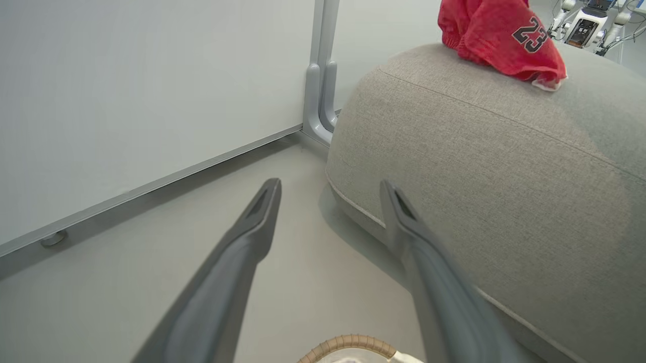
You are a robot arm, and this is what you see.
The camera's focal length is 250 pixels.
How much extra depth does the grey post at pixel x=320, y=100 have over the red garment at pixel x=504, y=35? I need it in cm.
41.1

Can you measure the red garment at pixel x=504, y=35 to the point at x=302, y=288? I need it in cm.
45.8

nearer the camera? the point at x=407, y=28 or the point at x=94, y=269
point at x=94, y=269

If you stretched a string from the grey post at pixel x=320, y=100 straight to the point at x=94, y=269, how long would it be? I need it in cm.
60.5

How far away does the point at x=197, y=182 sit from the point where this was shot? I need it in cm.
56.6

